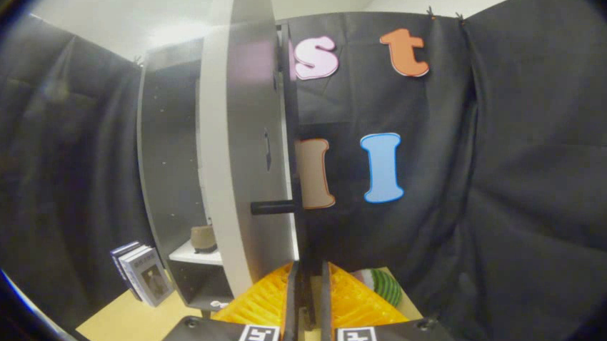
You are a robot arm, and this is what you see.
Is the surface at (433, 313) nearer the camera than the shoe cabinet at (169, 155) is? no
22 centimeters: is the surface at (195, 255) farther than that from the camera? yes
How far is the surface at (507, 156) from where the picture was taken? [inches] approximately 25 inches
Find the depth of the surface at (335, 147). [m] approximately 0.92 meters
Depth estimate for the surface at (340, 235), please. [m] approximately 0.97 meters
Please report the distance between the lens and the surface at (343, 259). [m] approximately 0.99 meters
